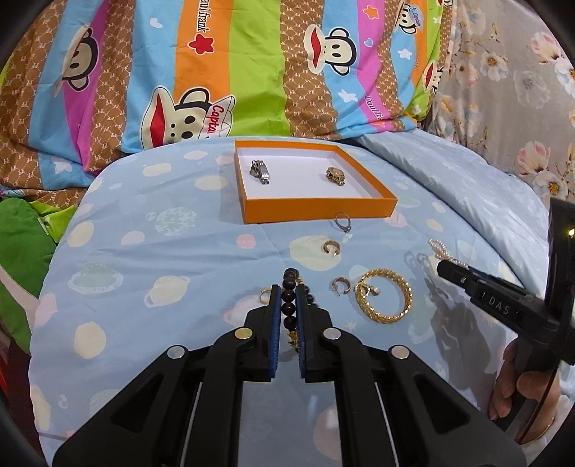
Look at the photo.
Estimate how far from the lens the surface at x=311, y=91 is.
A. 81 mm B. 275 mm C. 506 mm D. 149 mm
C

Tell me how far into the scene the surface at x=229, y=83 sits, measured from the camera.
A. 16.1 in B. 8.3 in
A

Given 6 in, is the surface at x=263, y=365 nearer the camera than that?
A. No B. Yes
B

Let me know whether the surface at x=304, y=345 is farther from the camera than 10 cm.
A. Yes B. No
B

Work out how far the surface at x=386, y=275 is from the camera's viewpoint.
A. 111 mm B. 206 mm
B

